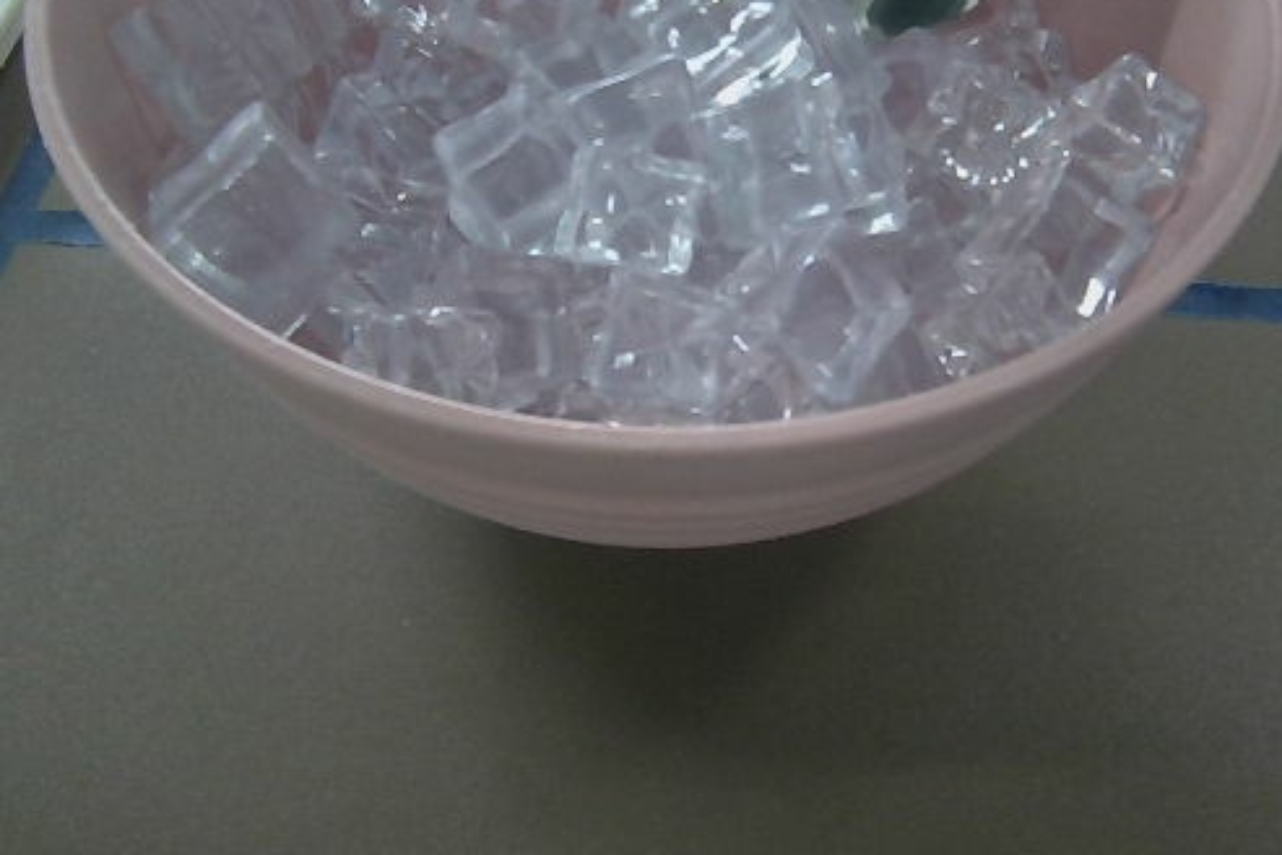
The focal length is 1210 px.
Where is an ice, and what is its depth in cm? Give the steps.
Position in the image: (248, 222)
Edge pixels: (195, 157), (315, 297)
Size in the image = √((315 - 195)² + (297 - 157)²) = 184 px
Real size ≈ 2.9 cm
Distance from the camera = focal length · real size / size in the image = 1210 · 2.9 / 184 = 19.1 cm
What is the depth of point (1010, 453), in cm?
25.2
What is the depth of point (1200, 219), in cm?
18.0
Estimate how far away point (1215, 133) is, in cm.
19.9
